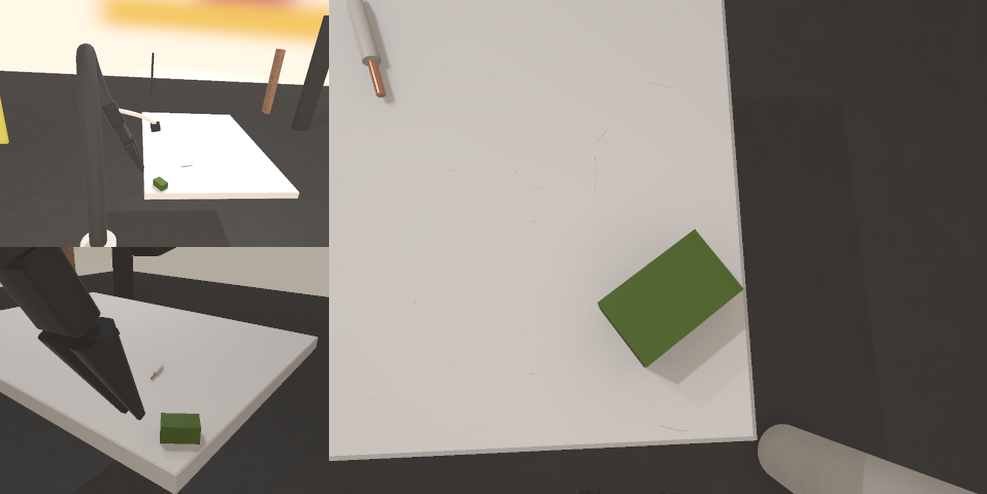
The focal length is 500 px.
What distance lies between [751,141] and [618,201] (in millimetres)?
806

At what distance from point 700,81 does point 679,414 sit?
0.494ft

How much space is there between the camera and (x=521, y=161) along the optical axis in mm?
222

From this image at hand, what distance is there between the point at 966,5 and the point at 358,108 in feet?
4.168

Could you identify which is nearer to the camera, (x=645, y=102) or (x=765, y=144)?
(x=645, y=102)

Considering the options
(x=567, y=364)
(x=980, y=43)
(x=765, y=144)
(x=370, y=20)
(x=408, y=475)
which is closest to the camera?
(x=567, y=364)

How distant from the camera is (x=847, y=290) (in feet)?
3.028

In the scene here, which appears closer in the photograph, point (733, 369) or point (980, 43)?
point (733, 369)

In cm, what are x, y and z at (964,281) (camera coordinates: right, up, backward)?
(57.9, -6.5, -94.2)

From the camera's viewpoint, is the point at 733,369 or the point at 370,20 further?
the point at 370,20

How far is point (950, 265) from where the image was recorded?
37.32 inches

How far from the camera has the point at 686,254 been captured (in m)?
0.193

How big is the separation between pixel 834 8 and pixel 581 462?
102.6 cm

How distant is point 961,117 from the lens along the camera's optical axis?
102.3cm

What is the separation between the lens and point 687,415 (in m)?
0.202

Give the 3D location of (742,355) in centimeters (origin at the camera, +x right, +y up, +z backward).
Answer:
(3.5, -4.6, -20.9)

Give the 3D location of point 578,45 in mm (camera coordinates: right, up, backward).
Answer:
(-37, 95, -237)

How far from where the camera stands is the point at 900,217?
963mm

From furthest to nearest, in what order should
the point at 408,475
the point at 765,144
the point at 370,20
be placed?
1. the point at 765,144
2. the point at 408,475
3. the point at 370,20

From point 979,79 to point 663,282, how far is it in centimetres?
114.8

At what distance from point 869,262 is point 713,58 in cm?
79.9

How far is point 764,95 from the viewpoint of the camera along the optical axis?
1.004m

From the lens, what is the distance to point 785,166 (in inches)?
38.26
